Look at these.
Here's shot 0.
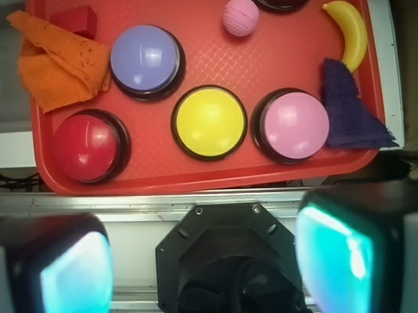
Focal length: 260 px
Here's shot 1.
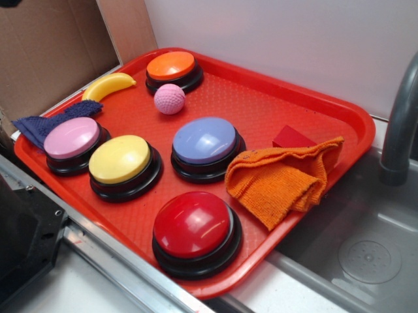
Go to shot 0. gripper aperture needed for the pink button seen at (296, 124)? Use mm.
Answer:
I'd estimate 72 mm.
